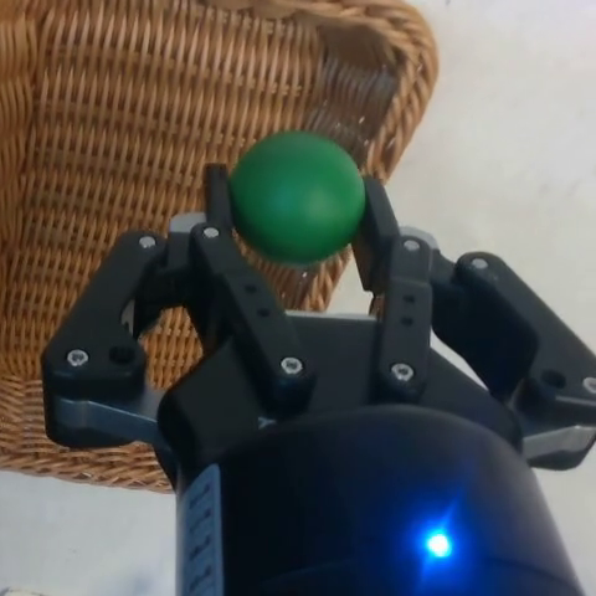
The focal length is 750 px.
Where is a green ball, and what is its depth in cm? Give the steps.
Position in the image: (296, 185)
Endpoints: (232, 198), (364, 198)
Span in the image = 364 - 232 = 132 px
Actual span ≈ 3.6 cm
Depth = focal length · actual span / span in the image = 750 · 3.6 / 132 = 20.5 cm
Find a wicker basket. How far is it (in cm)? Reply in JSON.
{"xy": [83, 112], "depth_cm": 35.5}
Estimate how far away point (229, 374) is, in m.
0.144
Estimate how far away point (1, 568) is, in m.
0.602
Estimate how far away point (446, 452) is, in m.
0.114
